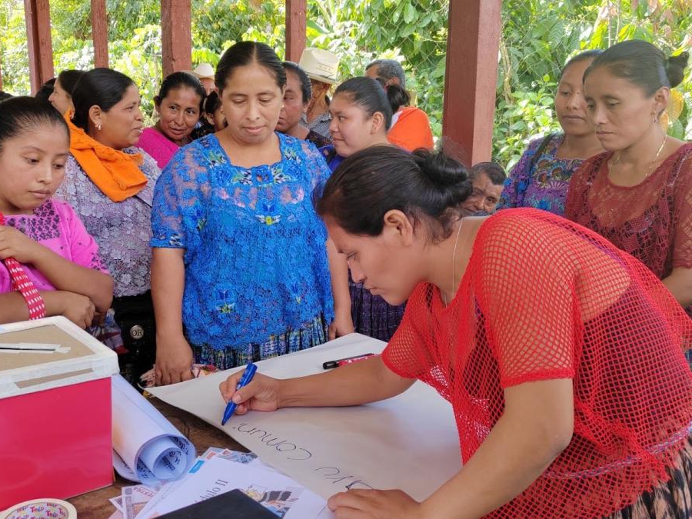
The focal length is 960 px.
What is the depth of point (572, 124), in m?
2.794
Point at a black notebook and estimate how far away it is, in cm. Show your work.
Position in the image: (223, 508)
Edge pixels: (157, 516), (274, 514)
Size in pixels = sqrt((274 - 157)^2 + (516 - 514)^2) = 117 px
Actual size ≈ 17.5 cm
Depth = focal length * actual size / size in pixels = 960 * 17.5 / 117 = 143.6 cm
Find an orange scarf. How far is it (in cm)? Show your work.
Position in the image: (106, 165)
Edge pixels: (64, 118), (138, 191)
Size in pixels = sqrt((138 - 64)^2 + (191 - 118)^2) = 104 px
Actual size ≈ 31.9 cm
Depth = focal length * actual size / size in pixels = 960 * 31.9 / 104 = 294.5 cm
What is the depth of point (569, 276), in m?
1.485
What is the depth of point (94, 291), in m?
2.207
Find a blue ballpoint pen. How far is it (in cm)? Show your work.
Position in the image: (239, 385)
Edge pixels: (221, 425), (252, 363)
Size in pixels = sqrt((252 - 221)^2 + (425 - 363)^2) = 69 px
Actual size ≈ 13.3 cm
Depth = focal length * actual size / size in pixels = 960 * 13.3 / 69 = 185.0 cm
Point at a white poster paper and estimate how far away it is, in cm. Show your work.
Position in the image: (339, 434)
Edge pixels: (148, 390), (458, 454)
Size in pixels = sqrt((458 - 148)^2 + (454 - 390)^2) = 317 px
Actual size ≈ 58.3 cm
Depth = focal length * actual size / size in pixels = 960 * 58.3 / 317 = 176.6 cm
